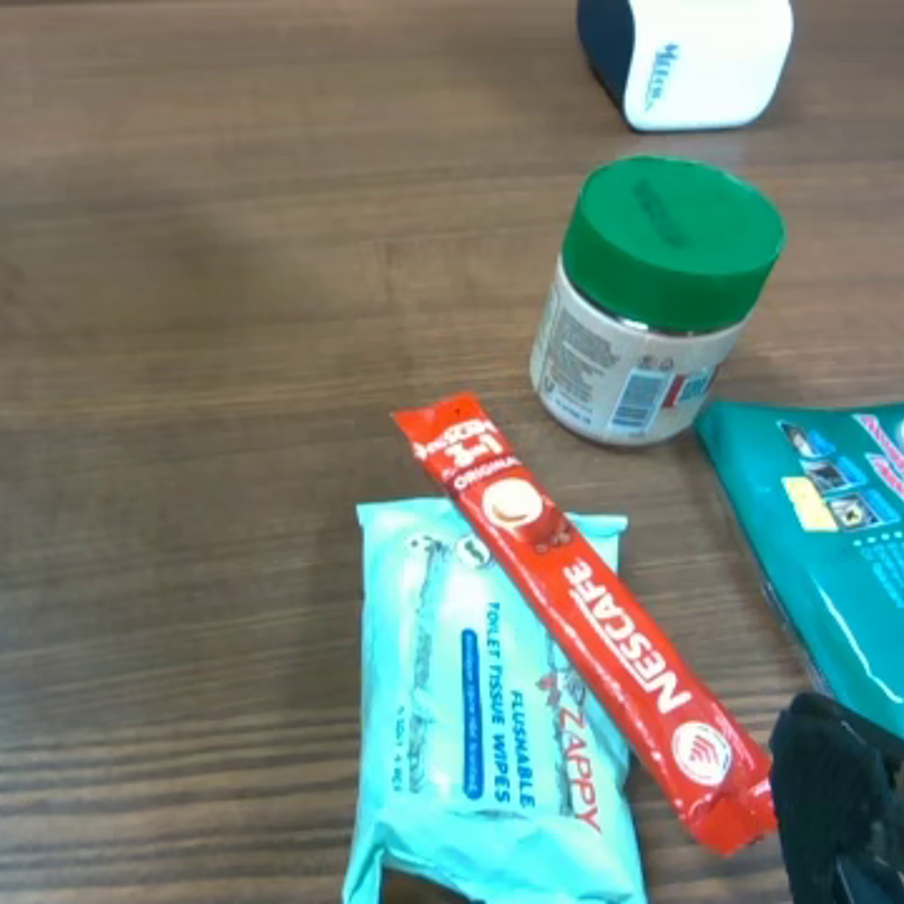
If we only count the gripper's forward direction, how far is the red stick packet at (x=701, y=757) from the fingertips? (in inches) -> 3.0
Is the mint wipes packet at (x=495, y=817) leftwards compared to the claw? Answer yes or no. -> No
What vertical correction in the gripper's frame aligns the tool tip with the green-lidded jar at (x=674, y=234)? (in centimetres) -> up: 2.2
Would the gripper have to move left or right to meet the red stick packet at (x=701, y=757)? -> right
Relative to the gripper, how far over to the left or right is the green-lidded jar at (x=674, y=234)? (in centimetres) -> right: 9.9
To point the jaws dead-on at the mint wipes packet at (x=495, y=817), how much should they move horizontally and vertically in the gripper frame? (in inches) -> right: 1.3, down: 3.4
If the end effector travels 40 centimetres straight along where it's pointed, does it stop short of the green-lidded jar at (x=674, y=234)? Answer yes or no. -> No
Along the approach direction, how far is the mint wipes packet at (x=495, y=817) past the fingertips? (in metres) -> 0.061
